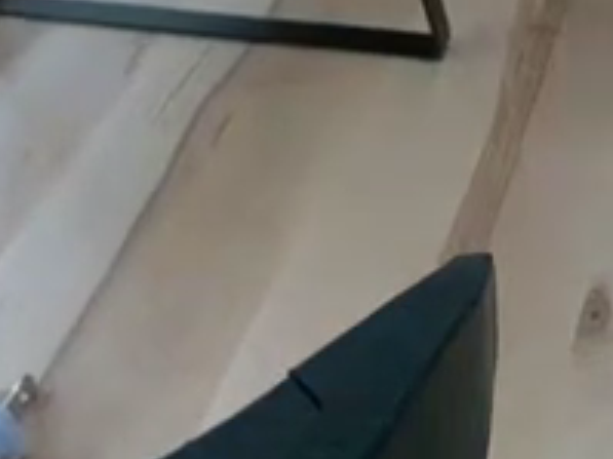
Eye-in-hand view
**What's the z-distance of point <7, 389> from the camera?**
Somewhere near 29.4 cm.

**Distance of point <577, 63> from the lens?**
31.5 cm or so.

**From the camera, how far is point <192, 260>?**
31.0 cm, roughly.

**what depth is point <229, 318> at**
Maybe 29.3 cm.

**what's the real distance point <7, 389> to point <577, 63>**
It comes to 18.8 cm.

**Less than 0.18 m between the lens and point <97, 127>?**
no

